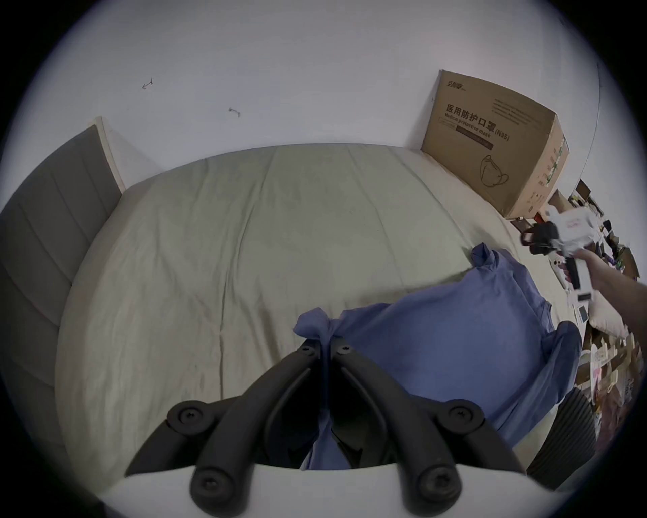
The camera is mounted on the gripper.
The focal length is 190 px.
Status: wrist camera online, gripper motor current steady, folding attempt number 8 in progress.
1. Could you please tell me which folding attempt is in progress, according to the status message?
Attempt 8
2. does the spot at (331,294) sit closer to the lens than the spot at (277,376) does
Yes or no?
no
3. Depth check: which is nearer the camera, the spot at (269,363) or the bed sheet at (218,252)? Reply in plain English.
The spot at (269,363) is nearer.
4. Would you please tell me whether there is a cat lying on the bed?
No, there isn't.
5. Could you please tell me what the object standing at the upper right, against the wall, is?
A cardboard box
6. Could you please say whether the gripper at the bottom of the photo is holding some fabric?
Yes, it is.
